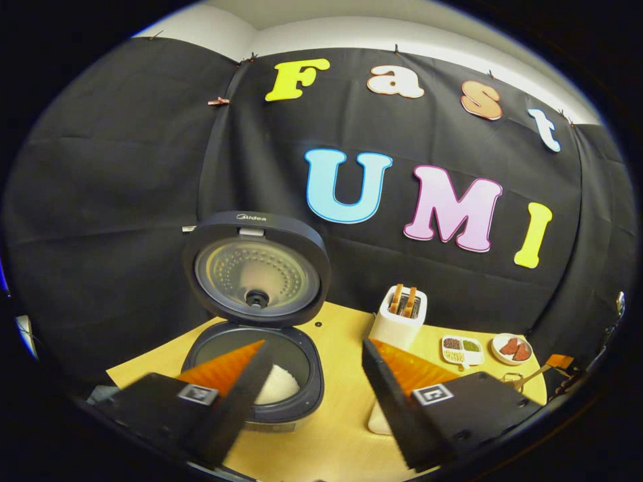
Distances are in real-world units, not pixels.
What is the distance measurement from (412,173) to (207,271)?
0.727m

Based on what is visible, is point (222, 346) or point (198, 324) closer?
point (222, 346)

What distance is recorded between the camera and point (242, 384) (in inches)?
3.08

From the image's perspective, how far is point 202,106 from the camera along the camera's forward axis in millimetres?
715

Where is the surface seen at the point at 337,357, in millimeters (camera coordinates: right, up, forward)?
(45, -353, 495)

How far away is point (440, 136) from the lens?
2.038 feet

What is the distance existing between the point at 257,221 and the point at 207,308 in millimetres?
240

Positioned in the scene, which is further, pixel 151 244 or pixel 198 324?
pixel 198 324

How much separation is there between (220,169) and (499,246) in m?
1.275

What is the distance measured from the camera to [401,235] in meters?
0.749

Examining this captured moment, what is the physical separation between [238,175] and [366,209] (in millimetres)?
595

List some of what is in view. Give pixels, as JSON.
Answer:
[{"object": "table", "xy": [338, 438]}]

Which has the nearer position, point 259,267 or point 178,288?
point 259,267

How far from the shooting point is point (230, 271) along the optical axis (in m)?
0.313

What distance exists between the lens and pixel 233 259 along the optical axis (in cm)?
29.7

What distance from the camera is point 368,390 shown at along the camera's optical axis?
376 millimetres

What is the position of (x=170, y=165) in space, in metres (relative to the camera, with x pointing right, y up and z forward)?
(-0.634, 0.366, 0.685)

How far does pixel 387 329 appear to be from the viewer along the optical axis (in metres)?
0.480
